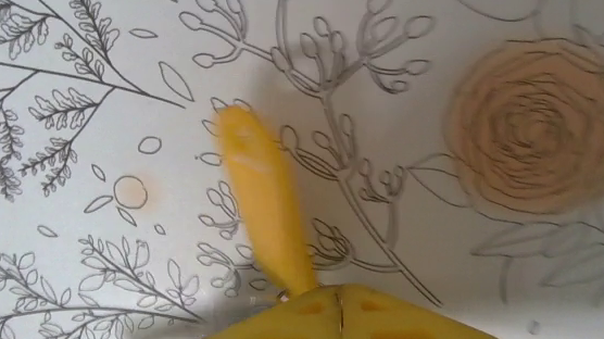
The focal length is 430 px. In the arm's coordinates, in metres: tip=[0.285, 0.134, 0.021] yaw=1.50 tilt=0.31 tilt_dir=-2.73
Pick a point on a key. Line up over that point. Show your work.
Key: at (264, 198)
Going straight down, the gripper lands at: (346, 283)
Offset right in the image ≈ -0.018 m
Offset up in the image ≈ 0.022 m
Image right, in the arm's axes = (cos(yaw), sin(yaw)) = (cos(1.50), sin(1.50)) = (0.071, 0.997)
Image up, in the arm's axes = (-sin(yaw), cos(yaw)) = (-0.997, 0.071)
Move = offset right × image right + offset up × image up = -0.018 × (0.071, 0.997) + 0.022 × (-0.997, 0.071) = (-0.023, -0.016) m
New position = tip + move = (0.285, 0.134) + (-0.023, -0.016) = (0.262, 0.118) m
Distance to move = √((-0.023)² + (-0.016)²) = 0.028 m
Lined up before moving (within 0.02 m)? 0.028 ≥ 0.02, so no
